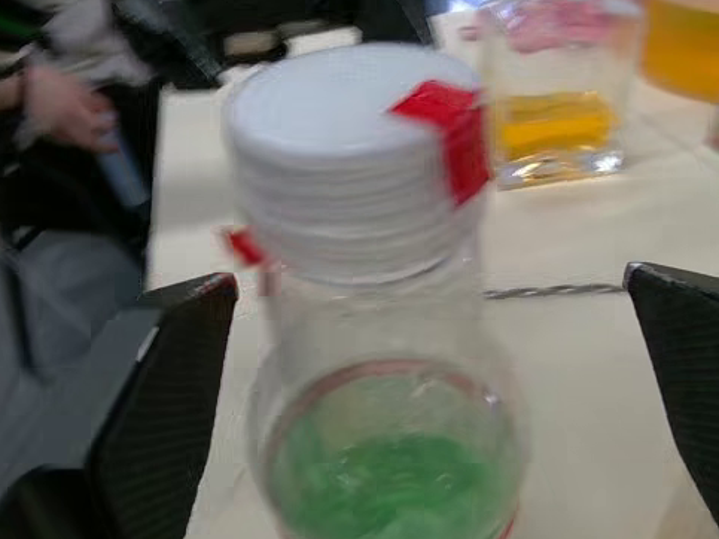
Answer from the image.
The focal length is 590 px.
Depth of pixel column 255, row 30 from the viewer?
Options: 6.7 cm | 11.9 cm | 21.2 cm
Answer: 21.2 cm
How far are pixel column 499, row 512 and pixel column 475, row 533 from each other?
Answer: 0.7 cm
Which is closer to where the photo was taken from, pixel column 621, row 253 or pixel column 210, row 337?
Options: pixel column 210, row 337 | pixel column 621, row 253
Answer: pixel column 210, row 337
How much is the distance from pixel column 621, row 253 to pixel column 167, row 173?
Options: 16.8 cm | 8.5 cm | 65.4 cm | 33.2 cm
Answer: 33.2 cm
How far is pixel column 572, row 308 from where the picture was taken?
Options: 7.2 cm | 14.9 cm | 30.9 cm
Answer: 30.9 cm
